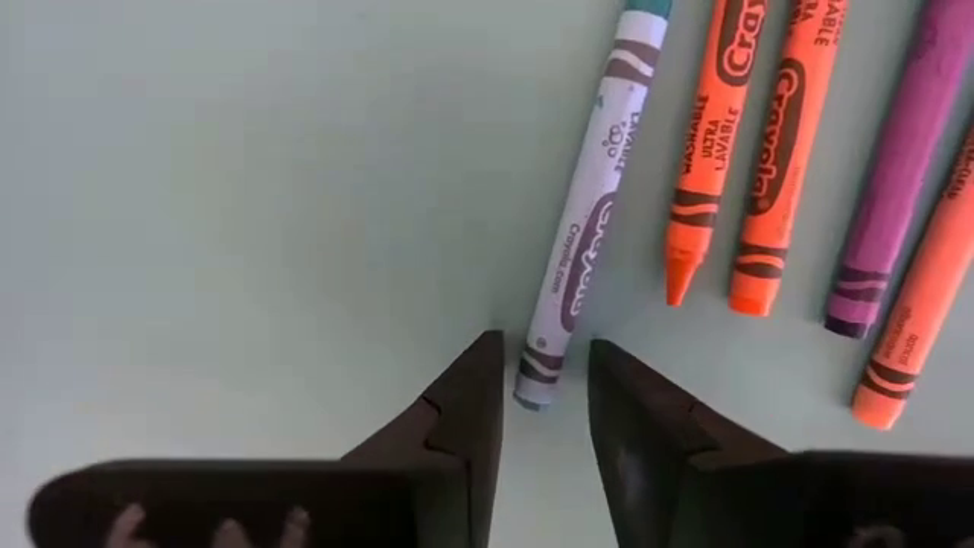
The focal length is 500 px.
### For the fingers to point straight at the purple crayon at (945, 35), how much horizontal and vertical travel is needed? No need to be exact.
right by 62 mm and up by 64 mm

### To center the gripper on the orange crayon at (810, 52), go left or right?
right

